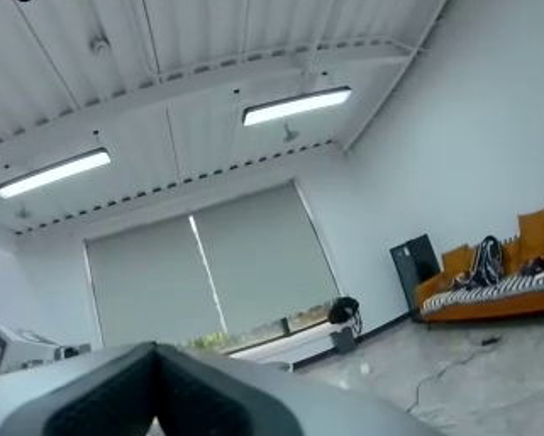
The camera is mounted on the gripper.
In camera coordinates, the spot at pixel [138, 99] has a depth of 1.71 m.
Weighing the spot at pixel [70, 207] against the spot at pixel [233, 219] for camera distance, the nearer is the spot at pixel [70, 207].
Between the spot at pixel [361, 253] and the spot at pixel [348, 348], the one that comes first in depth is the spot at pixel [348, 348].
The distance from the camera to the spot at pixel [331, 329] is 3.53 m.
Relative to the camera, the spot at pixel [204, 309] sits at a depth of 3.35 m.
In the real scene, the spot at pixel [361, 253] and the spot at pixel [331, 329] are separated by 1.20 m, point to point.
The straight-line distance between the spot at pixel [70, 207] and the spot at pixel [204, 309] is 2.40 m.
